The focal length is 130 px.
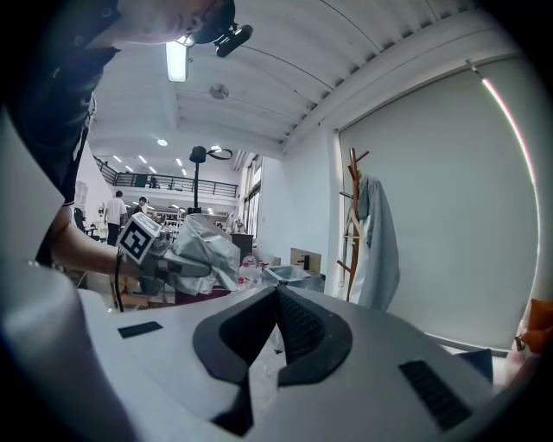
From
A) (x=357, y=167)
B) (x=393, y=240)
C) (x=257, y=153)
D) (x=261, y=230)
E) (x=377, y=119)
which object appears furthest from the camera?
(x=261, y=230)

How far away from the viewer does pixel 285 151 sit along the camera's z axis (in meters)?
2.28

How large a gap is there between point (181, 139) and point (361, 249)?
2845 millimetres

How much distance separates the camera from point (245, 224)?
5.38 metres

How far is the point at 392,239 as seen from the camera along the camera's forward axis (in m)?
0.37

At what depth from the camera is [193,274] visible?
0.24 metres

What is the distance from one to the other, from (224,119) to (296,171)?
1.48m

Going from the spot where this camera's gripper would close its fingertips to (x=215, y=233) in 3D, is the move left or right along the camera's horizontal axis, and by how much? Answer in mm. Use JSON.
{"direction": "left", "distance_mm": 134}

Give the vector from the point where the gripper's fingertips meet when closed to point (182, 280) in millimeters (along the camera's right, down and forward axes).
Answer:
(-205, 80, 133)

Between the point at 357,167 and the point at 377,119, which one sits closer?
the point at 357,167

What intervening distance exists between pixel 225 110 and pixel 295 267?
2440 millimetres

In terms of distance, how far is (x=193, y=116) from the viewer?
5.055 ft

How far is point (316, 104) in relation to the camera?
4.537ft

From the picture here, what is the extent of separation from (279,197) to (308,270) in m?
1.47

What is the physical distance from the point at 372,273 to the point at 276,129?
2421 mm

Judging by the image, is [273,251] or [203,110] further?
[273,251]

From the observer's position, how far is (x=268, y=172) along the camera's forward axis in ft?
10.24

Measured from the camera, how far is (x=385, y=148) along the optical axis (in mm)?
945

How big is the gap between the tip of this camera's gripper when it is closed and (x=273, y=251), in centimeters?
239.6

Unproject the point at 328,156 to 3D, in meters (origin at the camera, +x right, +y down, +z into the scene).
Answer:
(0.589, -0.750, 1.367)

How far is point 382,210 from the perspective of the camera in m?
0.39

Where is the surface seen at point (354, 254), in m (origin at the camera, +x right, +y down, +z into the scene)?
(0.391, 0.167, 0.600)

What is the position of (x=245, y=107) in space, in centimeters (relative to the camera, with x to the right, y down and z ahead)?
(-46.1, -164.7, 150.7)

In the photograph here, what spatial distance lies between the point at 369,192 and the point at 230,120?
229.7cm

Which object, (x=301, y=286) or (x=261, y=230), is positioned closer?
(x=301, y=286)

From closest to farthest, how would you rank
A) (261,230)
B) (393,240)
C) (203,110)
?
(393,240), (203,110), (261,230)

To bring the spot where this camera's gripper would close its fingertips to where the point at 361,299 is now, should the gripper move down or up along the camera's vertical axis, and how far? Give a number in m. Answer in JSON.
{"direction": "down", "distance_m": 0.222}
